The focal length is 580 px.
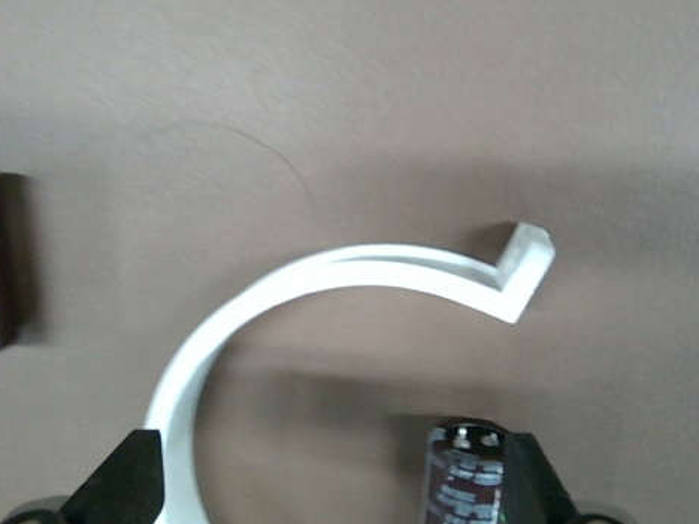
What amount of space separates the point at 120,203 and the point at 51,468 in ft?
0.360

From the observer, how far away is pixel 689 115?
6.87 inches

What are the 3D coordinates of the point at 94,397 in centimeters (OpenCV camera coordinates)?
(-9.6, 5.1, 22.2)

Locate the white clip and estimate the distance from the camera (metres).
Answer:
(335, 281), 0.175 metres

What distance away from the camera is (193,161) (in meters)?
0.199

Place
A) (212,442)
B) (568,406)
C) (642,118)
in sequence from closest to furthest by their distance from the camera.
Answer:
(642,118), (568,406), (212,442)

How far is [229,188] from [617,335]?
0.140 m

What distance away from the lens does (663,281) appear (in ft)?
0.607

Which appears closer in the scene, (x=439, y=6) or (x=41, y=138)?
(x=439, y=6)

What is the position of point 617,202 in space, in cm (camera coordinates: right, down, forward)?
(8.6, -1.9, 18.2)

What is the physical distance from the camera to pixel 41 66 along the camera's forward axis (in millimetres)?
200

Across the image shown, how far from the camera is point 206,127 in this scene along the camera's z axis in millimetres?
196

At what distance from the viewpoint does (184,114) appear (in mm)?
196

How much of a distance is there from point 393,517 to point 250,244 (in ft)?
0.371

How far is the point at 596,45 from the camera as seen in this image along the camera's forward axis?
17.4 cm

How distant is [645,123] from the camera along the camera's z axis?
6.96 inches

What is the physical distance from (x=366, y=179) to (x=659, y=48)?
100mm

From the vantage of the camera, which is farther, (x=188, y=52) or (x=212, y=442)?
(x=212, y=442)
